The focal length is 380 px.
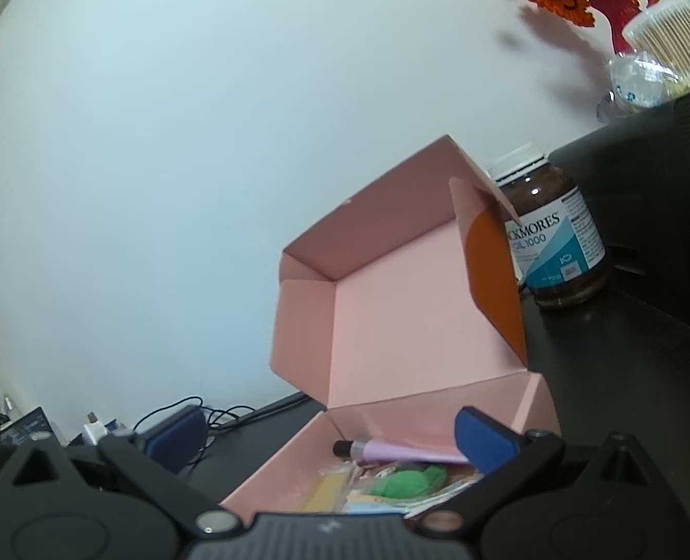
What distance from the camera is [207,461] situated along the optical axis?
19.37 inches

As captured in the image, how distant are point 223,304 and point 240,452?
27.0 centimetres

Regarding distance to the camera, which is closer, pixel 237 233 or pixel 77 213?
pixel 237 233

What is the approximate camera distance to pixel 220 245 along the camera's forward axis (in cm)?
62.7

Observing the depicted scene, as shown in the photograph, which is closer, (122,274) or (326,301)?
(326,301)

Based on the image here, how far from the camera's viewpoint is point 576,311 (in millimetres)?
328

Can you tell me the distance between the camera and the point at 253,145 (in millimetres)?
586

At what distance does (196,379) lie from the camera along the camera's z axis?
68.4 cm

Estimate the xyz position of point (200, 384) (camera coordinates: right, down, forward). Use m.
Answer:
(-0.280, 0.200, 0.684)

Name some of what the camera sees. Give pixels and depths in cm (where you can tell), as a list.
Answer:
- black appliance (660, 214)
- purple tube (397, 451): 21.5 cm
- brown supplement bottle (557, 245): 32.4 cm
- pink box (403, 339): 24.6 cm

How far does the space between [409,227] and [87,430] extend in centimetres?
95.5

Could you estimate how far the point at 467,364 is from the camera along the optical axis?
0.672 feet

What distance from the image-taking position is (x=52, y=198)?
713 mm

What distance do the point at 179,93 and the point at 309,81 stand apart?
25.2cm

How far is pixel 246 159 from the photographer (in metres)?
0.592

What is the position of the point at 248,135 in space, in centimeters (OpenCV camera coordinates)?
(-15.5, -24.1, 58.5)

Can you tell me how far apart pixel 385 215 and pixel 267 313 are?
41.2 cm

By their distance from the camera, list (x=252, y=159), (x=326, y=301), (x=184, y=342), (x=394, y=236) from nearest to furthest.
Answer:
(x=394, y=236)
(x=326, y=301)
(x=252, y=159)
(x=184, y=342)
